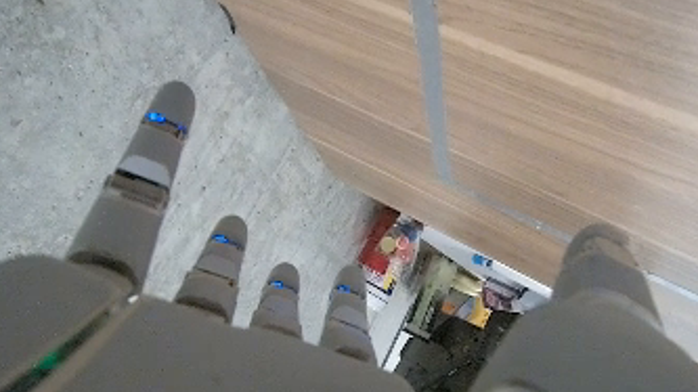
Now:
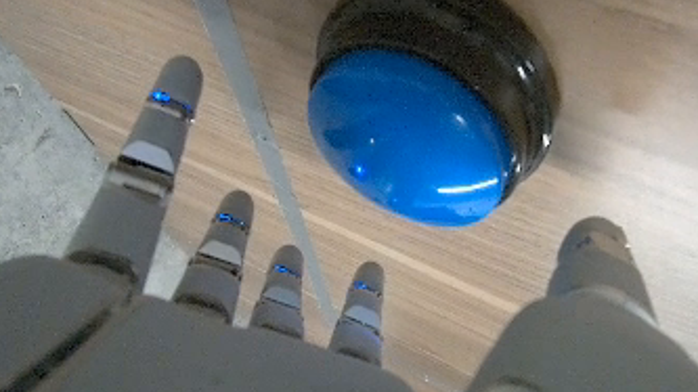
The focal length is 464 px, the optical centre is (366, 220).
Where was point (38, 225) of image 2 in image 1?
[162, 68]
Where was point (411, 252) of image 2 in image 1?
[570, 61]
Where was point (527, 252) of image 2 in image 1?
out of view
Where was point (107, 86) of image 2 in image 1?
out of view
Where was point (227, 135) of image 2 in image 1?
out of view
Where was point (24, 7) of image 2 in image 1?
out of view
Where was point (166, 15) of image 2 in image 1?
out of view
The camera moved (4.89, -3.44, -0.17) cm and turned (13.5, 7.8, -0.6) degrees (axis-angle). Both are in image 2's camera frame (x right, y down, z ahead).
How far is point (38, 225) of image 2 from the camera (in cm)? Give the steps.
Same point in image 1: (162, 68)
Lens distortion: small, but non-square pixels can throw off triangulation
Depth by eye ≈ 40.3 cm
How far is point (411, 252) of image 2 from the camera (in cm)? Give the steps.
Same point in image 1: (570, 61)
Lens distortion: small, but non-square pixels can throw off triangulation
Depth by eye ≈ 28.3 cm
